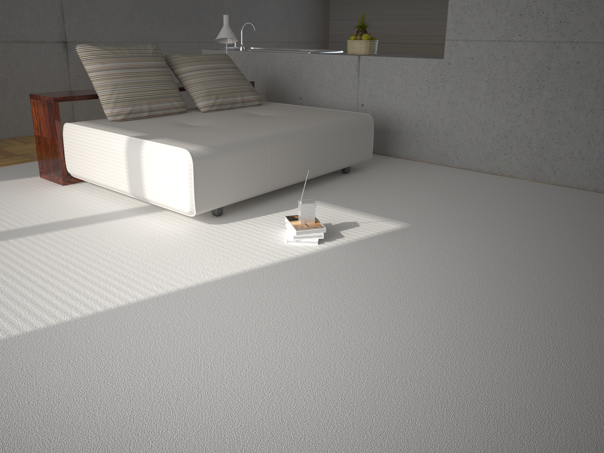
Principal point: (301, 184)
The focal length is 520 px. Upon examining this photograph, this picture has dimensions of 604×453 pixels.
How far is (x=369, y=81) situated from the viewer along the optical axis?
545cm

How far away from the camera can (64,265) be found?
281 centimetres

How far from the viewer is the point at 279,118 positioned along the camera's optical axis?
4.50m

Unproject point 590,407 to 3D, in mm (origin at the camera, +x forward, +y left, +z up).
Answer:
(1779, -983, -759)

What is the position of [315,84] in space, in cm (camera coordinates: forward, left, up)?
(590, -15, 114)

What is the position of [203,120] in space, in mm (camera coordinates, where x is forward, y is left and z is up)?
(4340, 818, 534)

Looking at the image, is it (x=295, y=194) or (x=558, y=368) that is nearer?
(x=558, y=368)

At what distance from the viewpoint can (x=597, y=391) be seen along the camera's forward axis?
6.10ft

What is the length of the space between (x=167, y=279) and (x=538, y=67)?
3.51m

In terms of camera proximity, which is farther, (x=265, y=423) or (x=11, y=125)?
(x=11, y=125)

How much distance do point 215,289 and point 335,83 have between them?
3.64 metres

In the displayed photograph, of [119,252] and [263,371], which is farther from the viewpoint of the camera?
[119,252]

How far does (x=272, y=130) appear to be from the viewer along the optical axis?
393 cm

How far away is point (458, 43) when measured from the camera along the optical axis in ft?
15.7

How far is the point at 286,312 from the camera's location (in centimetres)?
236

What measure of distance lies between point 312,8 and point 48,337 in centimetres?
888

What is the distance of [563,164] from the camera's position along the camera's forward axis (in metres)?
4.43

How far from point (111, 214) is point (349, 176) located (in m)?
2.07

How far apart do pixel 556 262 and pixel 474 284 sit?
62cm

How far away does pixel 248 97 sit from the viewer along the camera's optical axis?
16.7ft

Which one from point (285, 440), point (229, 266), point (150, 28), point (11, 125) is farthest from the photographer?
point (150, 28)

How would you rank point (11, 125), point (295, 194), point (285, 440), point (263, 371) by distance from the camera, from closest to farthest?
point (285, 440), point (263, 371), point (295, 194), point (11, 125)

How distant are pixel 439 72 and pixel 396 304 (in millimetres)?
3113
